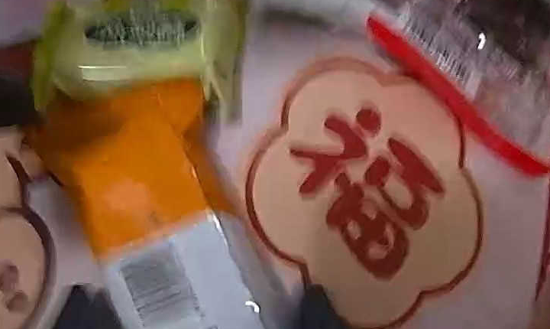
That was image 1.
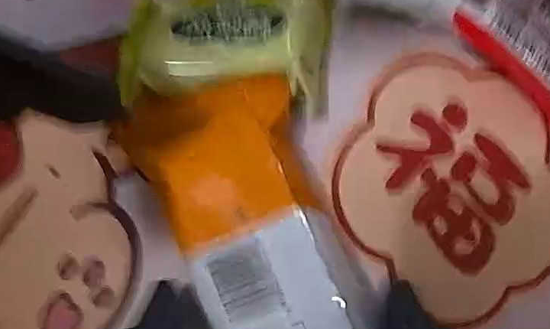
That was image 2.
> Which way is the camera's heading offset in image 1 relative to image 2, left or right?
right
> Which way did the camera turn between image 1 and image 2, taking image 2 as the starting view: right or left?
right
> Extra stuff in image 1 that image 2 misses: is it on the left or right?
right
